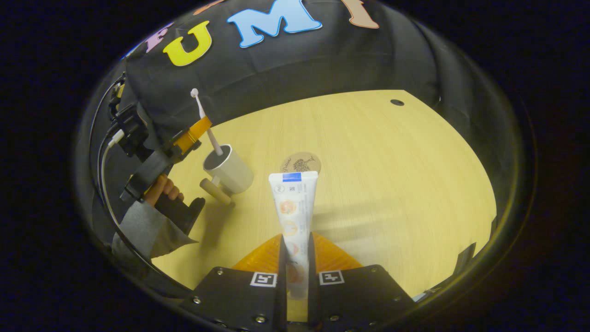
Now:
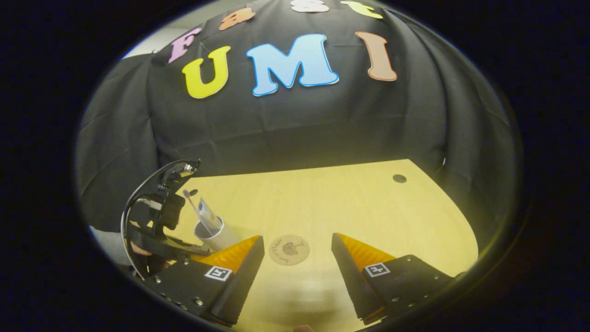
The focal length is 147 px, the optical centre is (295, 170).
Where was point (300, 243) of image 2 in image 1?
[310, 158]
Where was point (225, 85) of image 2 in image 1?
[210, 47]
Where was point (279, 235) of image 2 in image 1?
[288, 155]
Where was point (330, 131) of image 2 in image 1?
[322, 66]
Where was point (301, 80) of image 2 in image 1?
[286, 29]
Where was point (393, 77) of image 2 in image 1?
[375, 26]
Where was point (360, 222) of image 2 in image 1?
[365, 136]
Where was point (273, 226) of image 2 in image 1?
[280, 149]
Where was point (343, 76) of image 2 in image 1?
[325, 22]
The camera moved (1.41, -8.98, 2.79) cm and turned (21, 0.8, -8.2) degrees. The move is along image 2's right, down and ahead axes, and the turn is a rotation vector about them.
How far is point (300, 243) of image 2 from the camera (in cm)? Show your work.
Match in image 1: (310, 158)
Lens distortion: too large to triangulate
Depth: about 29.0 cm
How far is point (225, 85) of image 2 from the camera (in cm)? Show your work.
Match in image 1: (210, 47)
Lens distortion: too large to triangulate
Depth: about 52.2 cm
